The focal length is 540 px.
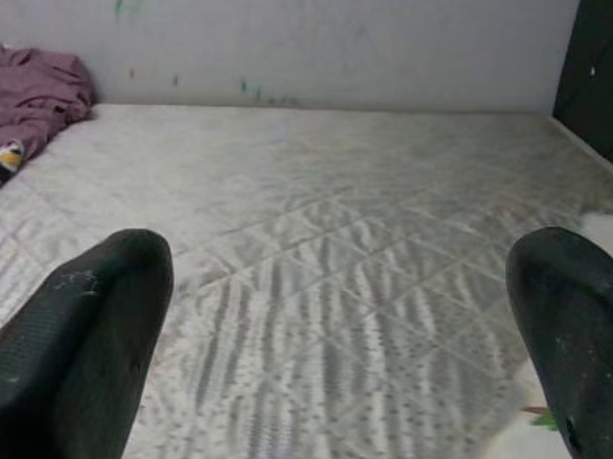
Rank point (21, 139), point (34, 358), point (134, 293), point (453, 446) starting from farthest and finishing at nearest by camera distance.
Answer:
1. point (21, 139)
2. point (453, 446)
3. point (134, 293)
4. point (34, 358)

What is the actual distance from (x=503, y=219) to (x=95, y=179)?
29.42 inches

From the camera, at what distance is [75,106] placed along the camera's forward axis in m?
1.248

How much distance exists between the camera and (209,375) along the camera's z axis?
1.938ft

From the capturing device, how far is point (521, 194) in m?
0.991

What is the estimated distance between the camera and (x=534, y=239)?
93mm

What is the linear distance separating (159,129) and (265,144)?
0.267 meters

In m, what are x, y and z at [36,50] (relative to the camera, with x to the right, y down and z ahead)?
(-0.680, -0.451, 1.336)

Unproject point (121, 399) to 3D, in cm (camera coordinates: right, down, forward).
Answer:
(-2.8, 2.5, 7.9)

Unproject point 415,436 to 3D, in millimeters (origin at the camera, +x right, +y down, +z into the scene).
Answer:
(108, 205, 530)

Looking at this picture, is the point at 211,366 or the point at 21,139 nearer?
the point at 211,366

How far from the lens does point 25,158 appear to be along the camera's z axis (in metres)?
1.062

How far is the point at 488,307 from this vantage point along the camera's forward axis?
70.9 centimetres

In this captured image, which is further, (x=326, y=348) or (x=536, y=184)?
(x=536, y=184)

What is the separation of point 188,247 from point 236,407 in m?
0.323

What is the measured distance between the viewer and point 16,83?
1.245m

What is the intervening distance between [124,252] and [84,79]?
1.408 meters

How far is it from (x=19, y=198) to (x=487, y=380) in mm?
818

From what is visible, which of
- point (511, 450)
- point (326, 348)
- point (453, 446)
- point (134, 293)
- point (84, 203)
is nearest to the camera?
point (134, 293)

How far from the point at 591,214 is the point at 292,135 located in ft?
2.081

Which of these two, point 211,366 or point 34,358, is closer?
point 34,358

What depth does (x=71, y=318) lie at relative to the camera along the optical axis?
6.7 cm

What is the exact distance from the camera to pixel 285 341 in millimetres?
641
